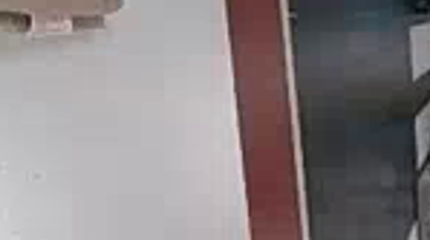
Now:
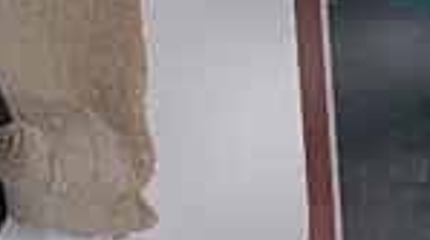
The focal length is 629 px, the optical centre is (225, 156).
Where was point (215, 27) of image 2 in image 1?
[143, 77]
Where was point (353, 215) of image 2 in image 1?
[320, 225]
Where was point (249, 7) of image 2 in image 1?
[181, 52]
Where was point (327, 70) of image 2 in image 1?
[290, 83]
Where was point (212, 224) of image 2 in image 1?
out of view
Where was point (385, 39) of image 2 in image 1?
[347, 49]
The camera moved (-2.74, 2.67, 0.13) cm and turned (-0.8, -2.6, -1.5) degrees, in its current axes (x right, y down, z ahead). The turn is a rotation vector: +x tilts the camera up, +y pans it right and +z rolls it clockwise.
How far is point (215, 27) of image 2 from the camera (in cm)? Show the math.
Same point in image 1: (143, 77)
Lens distortion: small
Corrected for the turn = (143, 77) rotated by (0.8, 2.6, 1.5) degrees = (174, 67)
Parallax in x = 174 - 215 = -41 px
Pixels from centre = 174 - 225 = -51 px
Depth = (focal length * move right - pixels from centre * move ahead) / parallax = (629 * (-2.74) - (-51) * 0.13) / (-41) = (-1723.46 - (-6.63)) / (-41) = -1716.83 / (-41) = 41.9 cm
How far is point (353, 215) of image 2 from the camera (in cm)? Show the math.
Same point in image 1: (320, 225)
Lens distortion: small
Corrected for the turn = (320, 225) rotated by (0.8, 2.6, 1.5) degrees = (348, 219)
Parallax in x = 348 - 353 = -5 px, too small to triangulate
Depth by eye ≈ 353.0 cm
